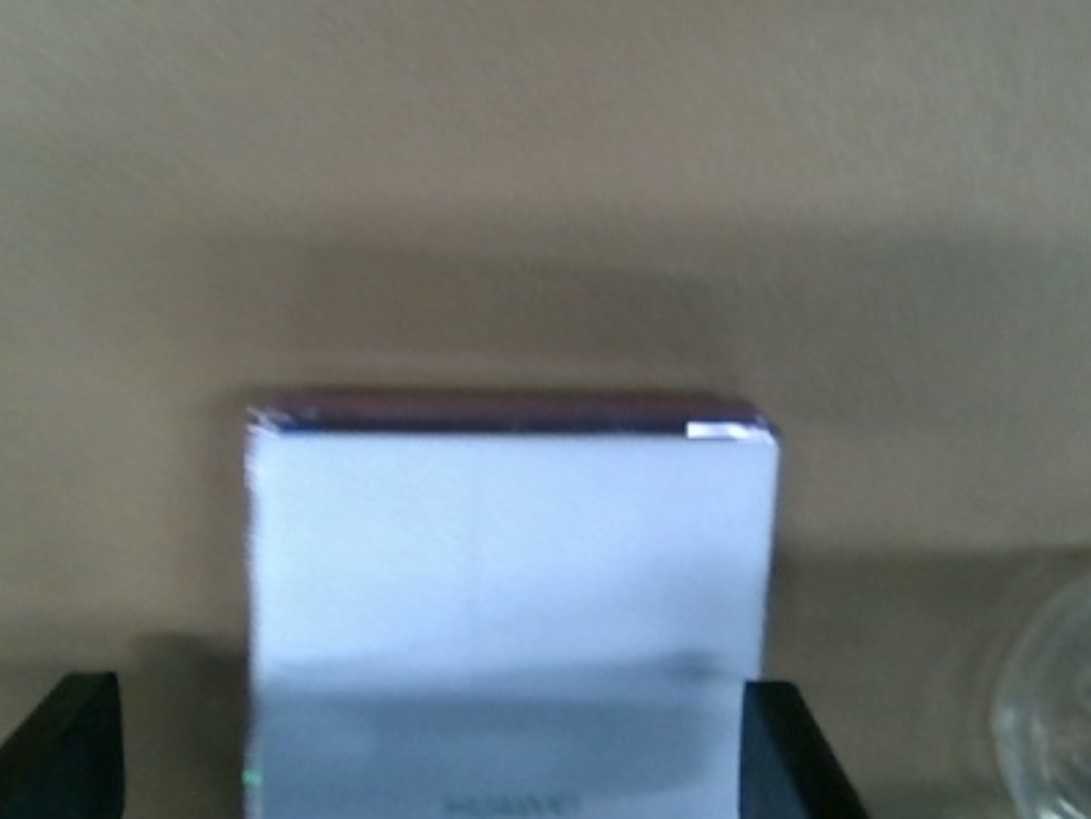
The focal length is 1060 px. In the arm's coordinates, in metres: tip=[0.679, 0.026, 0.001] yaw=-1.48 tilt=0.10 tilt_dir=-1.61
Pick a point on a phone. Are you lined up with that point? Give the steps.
Phone: pixel (505, 677)
Where the gripper would land: (441, 707)
Offset right in the picture ≈ 0.009 m
Offset up in the picture ≈ 0.009 m
Picture right, in the arm's axes = (cos(yaw), sin(yaw)) = (cos(-1.48), sin(-1.48)) = (0.091, -0.996)
Picture up, in the arm's axes = (-sin(yaw), cos(yaw)) = (0.996, 0.091)
Move = offset right * picture right + offset up * picture up = 0.009 * (0.091, -0.996) + 0.009 * (0.996, 0.091) = (0.010, -0.008) m
Goal = tip + move = (0.679, 0.026) + (0.010, -0.008) = (0.689, 0.018) m
Length of the move = sqrt(0.010^2 + (-0.008)^2) = 0.013 m
Lined up (within 0.02 m)? 0.013 < 0.02, so yes
